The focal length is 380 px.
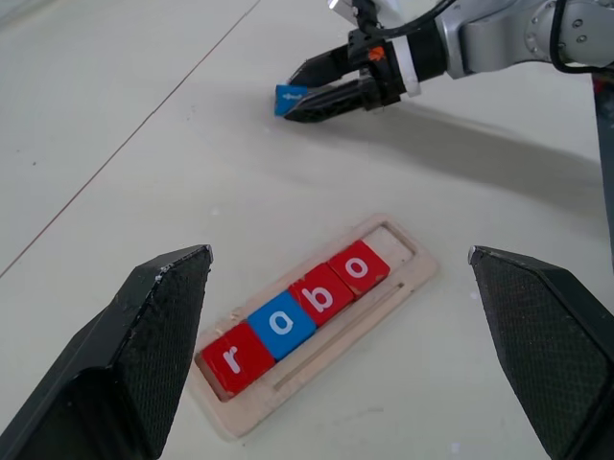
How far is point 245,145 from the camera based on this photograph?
0.990 feet

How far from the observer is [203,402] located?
19.4 cm

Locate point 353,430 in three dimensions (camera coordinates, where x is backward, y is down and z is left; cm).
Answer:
(-19.5, 10.4, -2.4)

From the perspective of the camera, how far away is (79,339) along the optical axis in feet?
0.205

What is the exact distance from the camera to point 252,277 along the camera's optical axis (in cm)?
23.8

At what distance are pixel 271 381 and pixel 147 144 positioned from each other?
20.4cm

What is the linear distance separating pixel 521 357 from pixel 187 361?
71mm

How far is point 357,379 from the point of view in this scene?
0.688 feet

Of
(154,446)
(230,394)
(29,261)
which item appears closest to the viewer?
(154,446)

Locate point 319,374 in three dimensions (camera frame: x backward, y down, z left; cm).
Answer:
(-21.0, 7.9, -0.7)

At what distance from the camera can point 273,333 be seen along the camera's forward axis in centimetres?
21.5

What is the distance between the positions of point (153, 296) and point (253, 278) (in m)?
0.169

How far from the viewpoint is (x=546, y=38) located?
0.247 m

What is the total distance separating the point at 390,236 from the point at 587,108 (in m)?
0.273

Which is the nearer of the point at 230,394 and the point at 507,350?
the point at 507,350

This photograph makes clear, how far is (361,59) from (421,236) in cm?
14.1

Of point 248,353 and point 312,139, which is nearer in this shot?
point 248,353

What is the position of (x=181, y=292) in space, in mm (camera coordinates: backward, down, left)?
(-81, 13, 27)

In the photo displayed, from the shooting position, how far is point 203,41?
364 mm

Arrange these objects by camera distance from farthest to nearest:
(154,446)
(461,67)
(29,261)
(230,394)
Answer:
(461,67), (29,261), (230,394), (154,446)

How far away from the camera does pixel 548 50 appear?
251mm

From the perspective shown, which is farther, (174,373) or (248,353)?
(248,353)

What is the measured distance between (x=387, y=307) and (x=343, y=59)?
20.5cm
